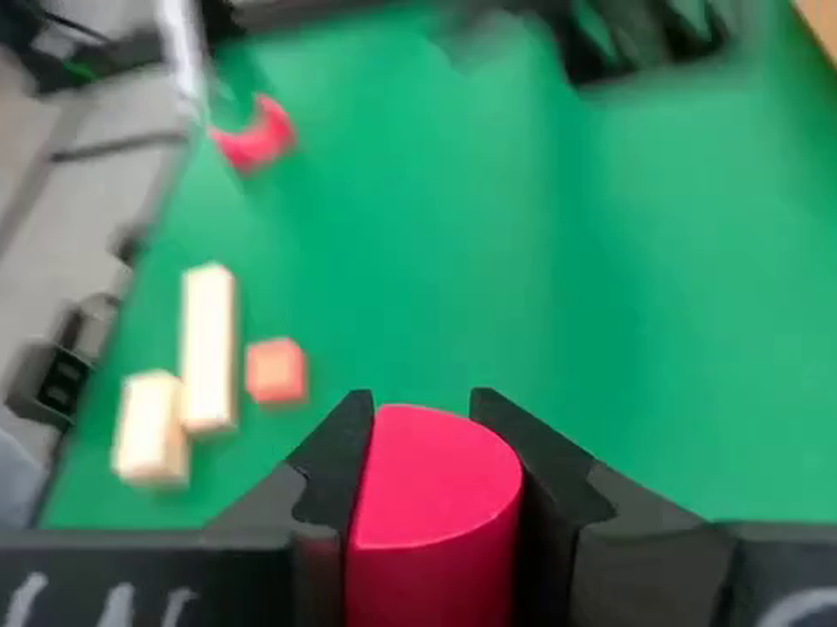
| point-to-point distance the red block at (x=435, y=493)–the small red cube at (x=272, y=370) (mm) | 283 |
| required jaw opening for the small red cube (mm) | 39 |
